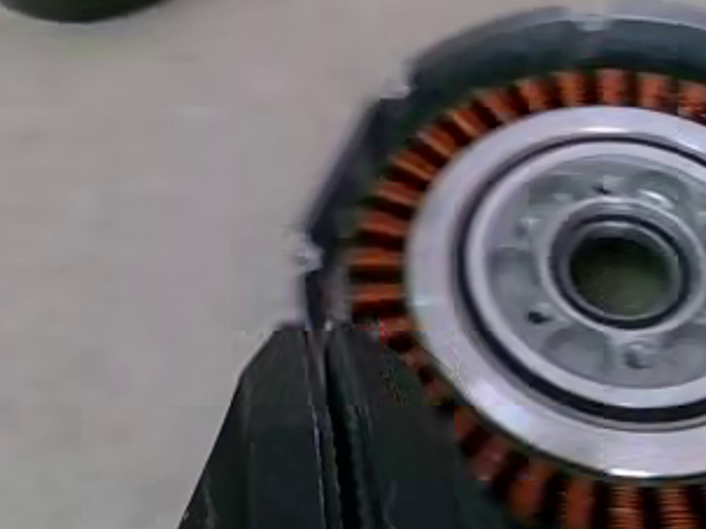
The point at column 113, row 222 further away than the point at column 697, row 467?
yes
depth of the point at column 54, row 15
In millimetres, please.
roughly 194 mm
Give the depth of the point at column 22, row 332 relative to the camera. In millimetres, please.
roughly 159 mm
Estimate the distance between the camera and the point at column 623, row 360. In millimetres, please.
roughly 126 mm
